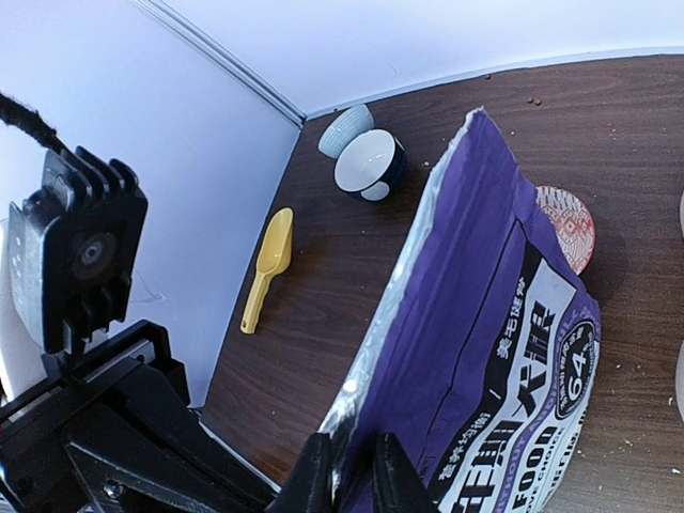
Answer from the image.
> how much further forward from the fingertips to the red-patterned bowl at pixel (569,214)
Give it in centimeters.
Close to 25.7 centimeters.
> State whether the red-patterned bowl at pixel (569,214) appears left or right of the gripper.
That's right.
